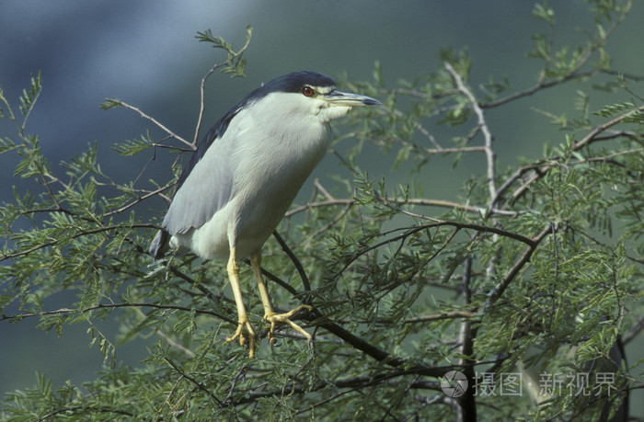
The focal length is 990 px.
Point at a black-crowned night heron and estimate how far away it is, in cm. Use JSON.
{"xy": [252, 179], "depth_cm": 133.0}
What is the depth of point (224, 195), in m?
1.369
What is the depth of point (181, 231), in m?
1.422
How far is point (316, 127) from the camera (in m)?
1.324
